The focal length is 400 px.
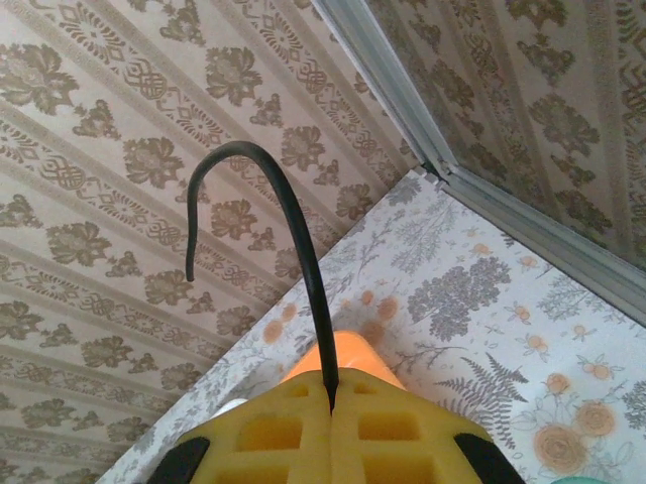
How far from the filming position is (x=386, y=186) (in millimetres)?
646

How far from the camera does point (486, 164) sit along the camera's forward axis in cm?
53.8

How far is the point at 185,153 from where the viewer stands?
0.483 meters

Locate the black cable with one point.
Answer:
(243, 148)

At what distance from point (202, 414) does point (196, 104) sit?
47.4cm

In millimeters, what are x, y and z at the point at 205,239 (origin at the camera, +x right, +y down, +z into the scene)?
(-171, -3, 559)

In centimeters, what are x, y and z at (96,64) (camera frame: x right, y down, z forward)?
(-23.4, -18.1, 39.7)

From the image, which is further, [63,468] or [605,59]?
[63,468]

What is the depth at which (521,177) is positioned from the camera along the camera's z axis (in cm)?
47.8

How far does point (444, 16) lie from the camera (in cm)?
34.0

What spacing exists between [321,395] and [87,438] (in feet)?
2.533

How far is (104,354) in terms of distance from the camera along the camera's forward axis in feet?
1.927

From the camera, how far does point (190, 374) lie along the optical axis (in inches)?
26.94

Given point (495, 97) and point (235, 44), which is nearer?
point (495, 97)

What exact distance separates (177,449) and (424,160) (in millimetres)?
620

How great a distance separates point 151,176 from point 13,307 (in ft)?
0.799

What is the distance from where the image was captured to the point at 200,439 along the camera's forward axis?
0.063m

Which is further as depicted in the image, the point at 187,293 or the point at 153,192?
the point at 187,293
